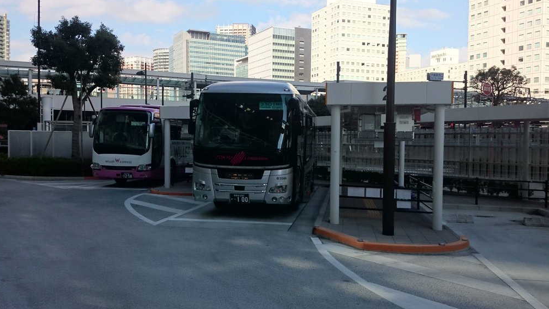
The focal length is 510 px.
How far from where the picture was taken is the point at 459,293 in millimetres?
7417

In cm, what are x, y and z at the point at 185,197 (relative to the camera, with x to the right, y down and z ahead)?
(-322, 154, 1831)

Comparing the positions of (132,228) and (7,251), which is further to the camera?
(132,228)

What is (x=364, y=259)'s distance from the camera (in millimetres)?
9446

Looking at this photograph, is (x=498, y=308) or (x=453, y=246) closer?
(x=498, y=308)

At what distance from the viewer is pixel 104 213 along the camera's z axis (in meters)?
14.2

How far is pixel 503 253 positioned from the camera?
1045cm

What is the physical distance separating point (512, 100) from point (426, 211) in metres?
35.4

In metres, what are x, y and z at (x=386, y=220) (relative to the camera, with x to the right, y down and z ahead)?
(2.49, 1.47, 11.23)

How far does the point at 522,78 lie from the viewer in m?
46.9

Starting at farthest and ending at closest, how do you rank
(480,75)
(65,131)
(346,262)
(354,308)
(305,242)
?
(480,75)
(65,131)
(305,242)
(346,262)
(354,308)

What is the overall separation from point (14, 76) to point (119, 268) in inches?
1703

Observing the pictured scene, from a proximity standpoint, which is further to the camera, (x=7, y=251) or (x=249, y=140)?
(x=249, y=140)

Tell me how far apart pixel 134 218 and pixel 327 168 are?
13838 mm

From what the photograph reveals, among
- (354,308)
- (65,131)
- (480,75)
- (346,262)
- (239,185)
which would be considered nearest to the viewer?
(354,308)

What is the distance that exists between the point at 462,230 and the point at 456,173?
24.1 feet

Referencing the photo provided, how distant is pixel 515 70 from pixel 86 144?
40421 millimetres

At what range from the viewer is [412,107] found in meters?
12.4

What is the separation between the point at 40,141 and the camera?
29.4 m

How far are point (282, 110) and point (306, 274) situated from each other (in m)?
5.99

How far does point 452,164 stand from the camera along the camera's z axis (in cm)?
2002

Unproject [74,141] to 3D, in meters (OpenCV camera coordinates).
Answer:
(-10.61, -0.67, 27.07)

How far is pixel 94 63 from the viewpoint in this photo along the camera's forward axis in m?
26.3
